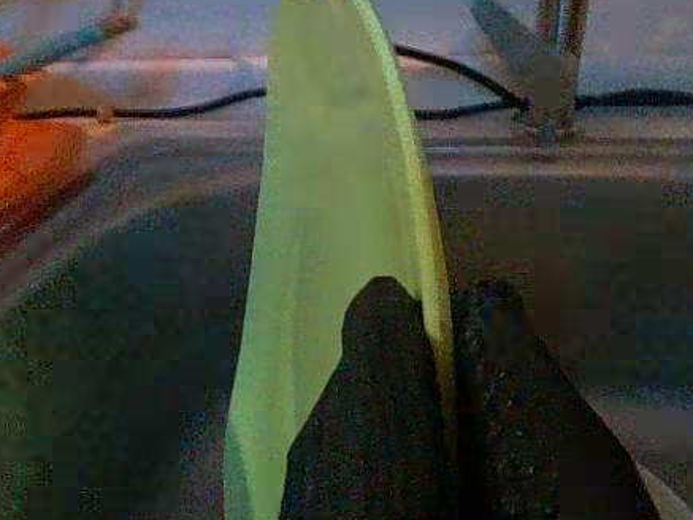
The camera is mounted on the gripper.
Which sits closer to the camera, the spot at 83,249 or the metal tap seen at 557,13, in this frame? Between the metal tap seen at 557,13 and the spot at 83,249, the nearer to the camera turns out to be the spot at 83,249.
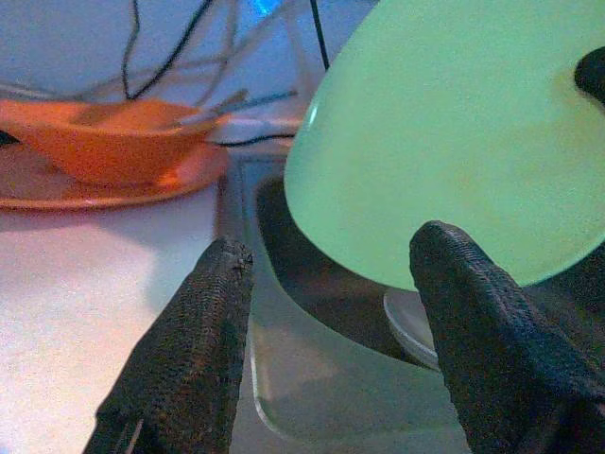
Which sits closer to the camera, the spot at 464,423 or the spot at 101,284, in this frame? Between the spot at 101,284 and the spot at 464,423, the nearer to the camera turns out to be the spot at 464,423.
